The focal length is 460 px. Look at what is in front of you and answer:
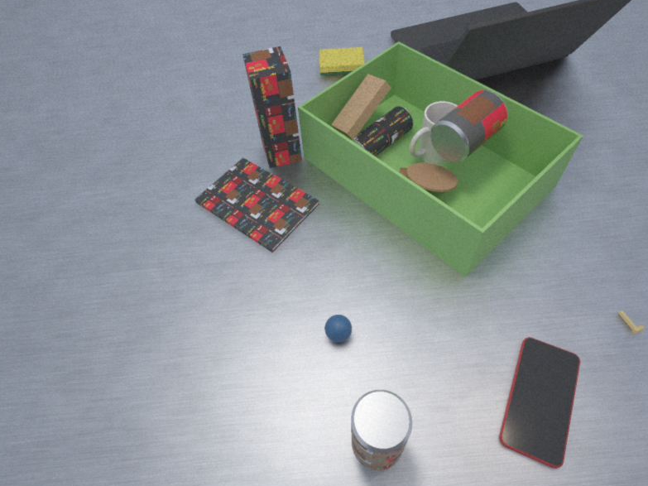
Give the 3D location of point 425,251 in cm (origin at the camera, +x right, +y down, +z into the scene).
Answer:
(16.7, 1.4, 75.2)

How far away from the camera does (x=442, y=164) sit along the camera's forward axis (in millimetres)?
854

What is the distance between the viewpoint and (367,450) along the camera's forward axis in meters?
0.488

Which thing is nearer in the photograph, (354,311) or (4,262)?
(354,311)

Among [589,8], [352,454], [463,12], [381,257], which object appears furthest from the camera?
[463,12]

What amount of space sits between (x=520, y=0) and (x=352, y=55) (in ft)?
1.620

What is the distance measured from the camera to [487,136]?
2.375ft

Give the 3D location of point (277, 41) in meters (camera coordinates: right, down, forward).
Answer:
(-0.112, -0.488, 1.114)

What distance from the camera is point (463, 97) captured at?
2.750ft

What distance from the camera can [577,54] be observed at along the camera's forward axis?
1023 millimetres

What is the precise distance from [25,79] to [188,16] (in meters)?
0.421

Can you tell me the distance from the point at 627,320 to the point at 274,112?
628 mm

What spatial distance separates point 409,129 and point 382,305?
367 mm

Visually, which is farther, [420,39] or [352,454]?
[420,39]

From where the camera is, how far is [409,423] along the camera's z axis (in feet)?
1.598

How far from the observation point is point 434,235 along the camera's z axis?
0.715m

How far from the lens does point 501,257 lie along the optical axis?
73.7cm
